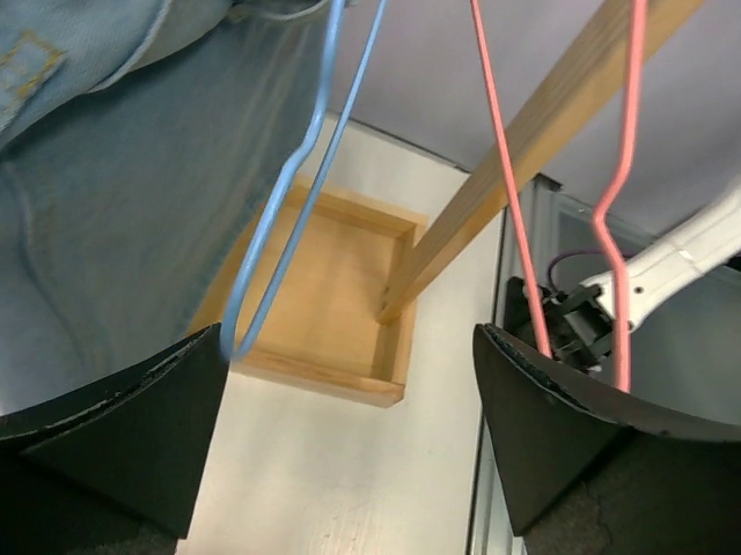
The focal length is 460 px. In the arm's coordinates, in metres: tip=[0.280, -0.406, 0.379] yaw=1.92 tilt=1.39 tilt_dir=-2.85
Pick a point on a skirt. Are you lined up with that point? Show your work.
Skirt: pixel (104, 174)
Spot straight below the gripper: (260, 462)
Offset right in the image ≈ -0.105 m
Offset up in the image ≈ 0.081 m
Image right, in the arm's axes = (cos(yaw), sin(yaw)) = (cos(1.92), sin(1.92)) = (-0.342, 0.940)
Image up, in the arm's axes = (-sin(yaw), cos(yaw)) = (-0.940, -0.342)
Move = offset right × image right + offset up × image up = -0.105 × (-0.342, 0.940) + 0.081 × (-0.940, -0.342) = (-0.040, -0.126) m
Target = tip + move = (0.280, -0.406) + (-0.040, -0.126) = (0.240, -0.532) m
Length of the move = √((-0.040)² + (-0.126)²) = 0.132 m
Lined up (within 0.02 m)? 0.132 ≥ 0.02, so no
